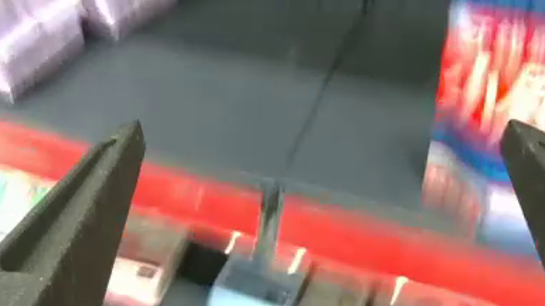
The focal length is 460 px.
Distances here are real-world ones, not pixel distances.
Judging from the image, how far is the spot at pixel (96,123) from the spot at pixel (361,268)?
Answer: ~22.7 centimetres.
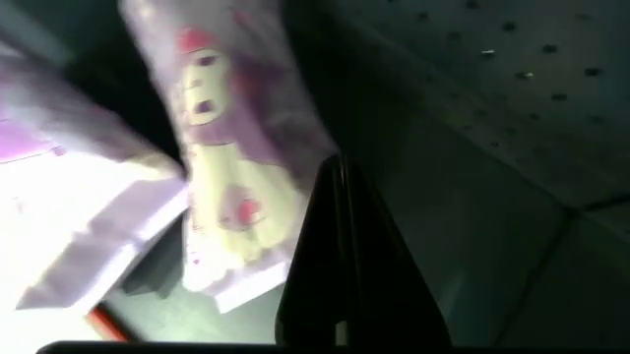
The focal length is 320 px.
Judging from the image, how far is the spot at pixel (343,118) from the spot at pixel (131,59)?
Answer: ~21.9 centimetres.
